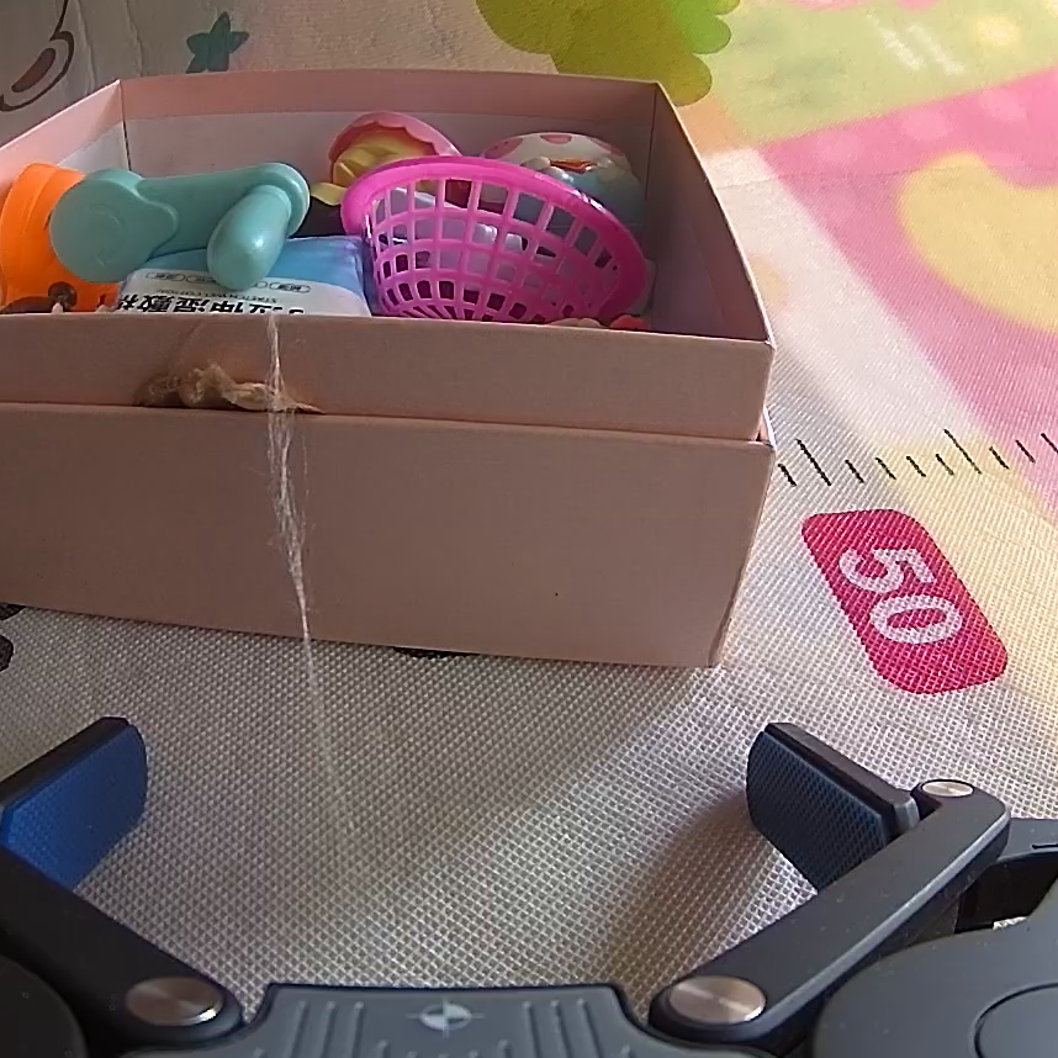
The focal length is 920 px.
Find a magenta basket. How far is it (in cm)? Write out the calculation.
Position in the image: (496, 242)
Endpoints: (347, 233), (639, 243)
Apparent size = sqrt((639 - 347)^2 + (243 - 233)^2) = 292 px
Physical size: about 7.2 cm
Depth = focal length * physical size / apparent size = 920 * 7.2 / 292 = 22.7 cm
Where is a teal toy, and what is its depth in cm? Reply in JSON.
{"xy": [175, 217], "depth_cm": 22.3}
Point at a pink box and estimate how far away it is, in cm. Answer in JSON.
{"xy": [286, 495], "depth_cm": 15.4}
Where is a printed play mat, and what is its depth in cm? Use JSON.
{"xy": [989, 273], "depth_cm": 28.6}
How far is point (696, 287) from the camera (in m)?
0.189
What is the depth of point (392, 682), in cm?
17.0
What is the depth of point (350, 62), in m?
0.457
